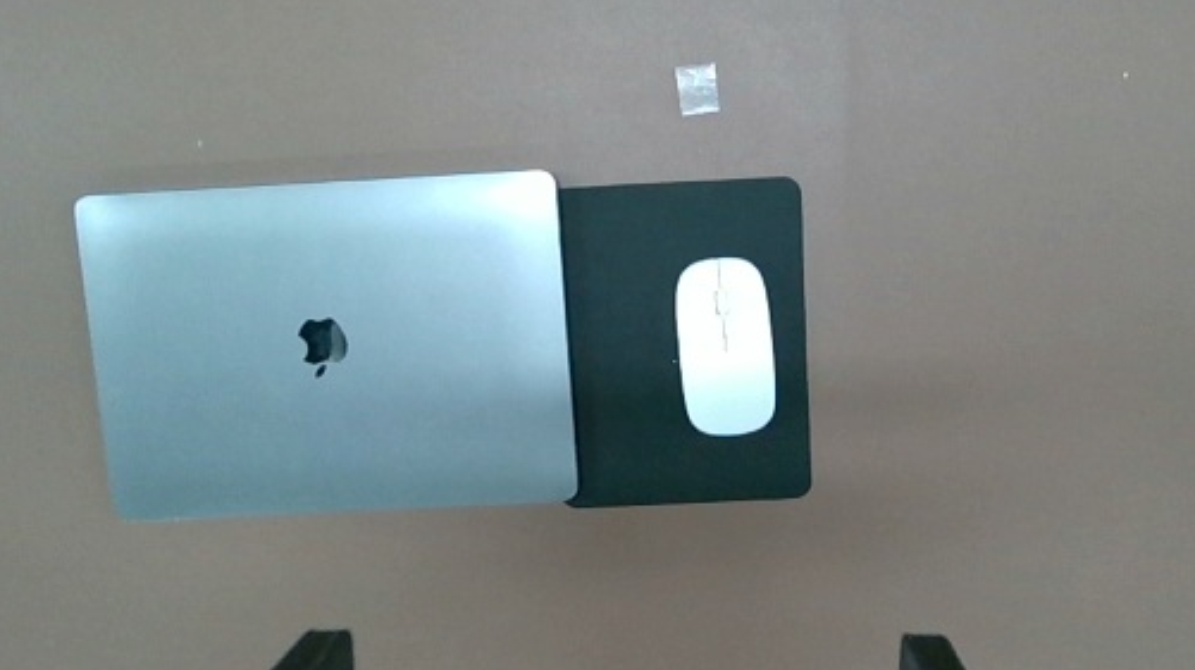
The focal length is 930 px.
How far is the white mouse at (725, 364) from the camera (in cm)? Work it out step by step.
True size ≈ 11.3 cm
Opposite edges: (718, 258), (731, 434)
Apparent size = √((731 − 718)² + (434 − 258)²) = 176 px
Distance from the camera = focal length × true size ÷ apparent size = 930 × 11.3 ÷ 176 = 59.7 cm
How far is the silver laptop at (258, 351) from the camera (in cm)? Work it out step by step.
True size ≈ 30.0 cm
Opposite edges: (94, 361), (563, 334)
Apparent size = √((563 − 94)² + (361 − 334)²) = 470 px
Distance from the camera = focal length × true size ÷ apparent size = 930 × 30.0 ÷ 470 = 59.4 cm
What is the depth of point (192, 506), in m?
0.60
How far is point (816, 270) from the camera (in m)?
0.58
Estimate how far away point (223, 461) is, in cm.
59.2
